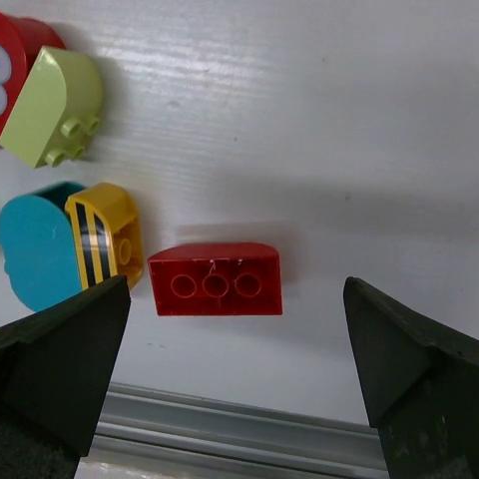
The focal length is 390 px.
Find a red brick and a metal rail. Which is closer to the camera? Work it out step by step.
Red brick: pixel (214, 280), depth: about 19.1 cm
Metal rail: pixel (251, 430), depth: about 25.5 cm
Comparison: 19.1 < 25.5
Answer: red brick
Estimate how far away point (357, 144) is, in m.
0.179
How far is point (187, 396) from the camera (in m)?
0.243
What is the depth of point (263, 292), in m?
0.187
